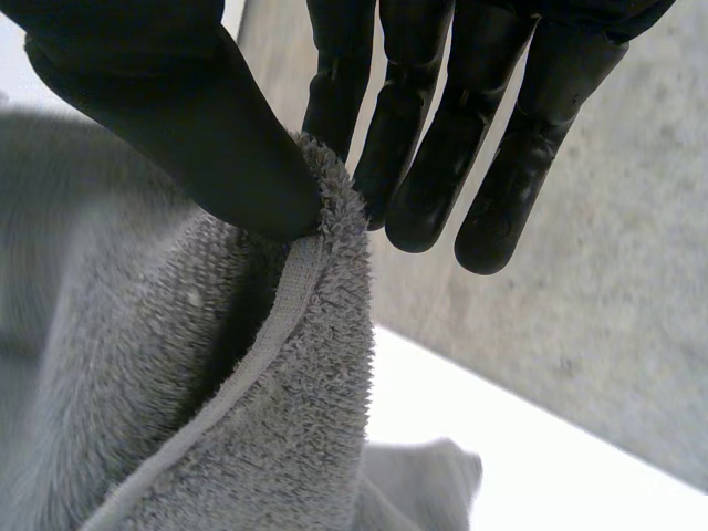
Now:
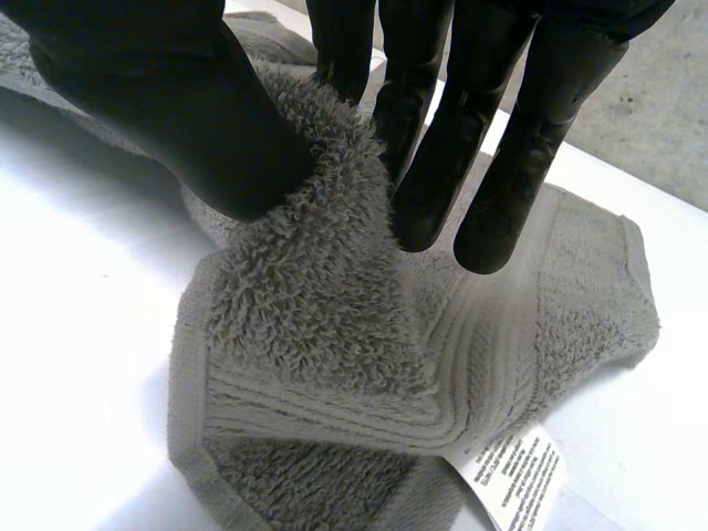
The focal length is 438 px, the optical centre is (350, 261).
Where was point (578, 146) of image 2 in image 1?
[532, 402]
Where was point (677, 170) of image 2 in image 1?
[627, 430]
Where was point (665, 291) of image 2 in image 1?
out of view
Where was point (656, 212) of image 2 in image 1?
[620, 497]
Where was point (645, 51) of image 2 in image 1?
[572, 325]
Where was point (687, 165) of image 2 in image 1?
[634, 425]
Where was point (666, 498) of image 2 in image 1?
out of view
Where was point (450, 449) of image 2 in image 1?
out of view
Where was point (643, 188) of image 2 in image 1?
[601, 453]
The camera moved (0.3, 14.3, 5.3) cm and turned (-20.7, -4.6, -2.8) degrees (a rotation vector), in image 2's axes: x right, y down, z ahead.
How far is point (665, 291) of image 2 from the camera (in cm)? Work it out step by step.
In image 1: out of view, so can't triangulate
Estimated depth ~ 29.3 cm
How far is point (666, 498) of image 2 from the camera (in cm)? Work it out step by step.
In image 1: out of view, so can't triangulate
Estimated depth ~ 15.4 cm
